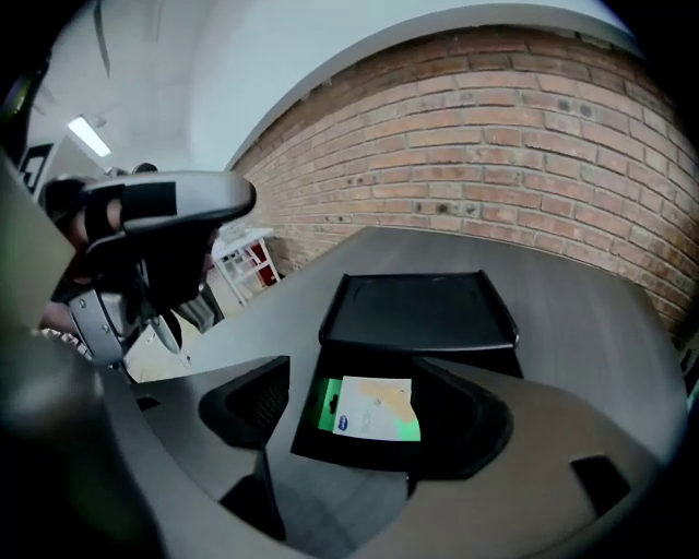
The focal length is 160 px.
**Question:** Point <480, 308> or point <411, 277>, which one's closer?
**Answer:** point <480, 308>

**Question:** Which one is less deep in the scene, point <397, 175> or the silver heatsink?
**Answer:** not in view

**Question:** Locate the black plastic open container and estimate the distance from the camera (cm).
**Answer:** <421, 306>, 20.0 centimeters

**Question:** For this image, determine the depth of point <326, 254>. I need it in cm.
**Answer:** roughly 55.8 centimeters

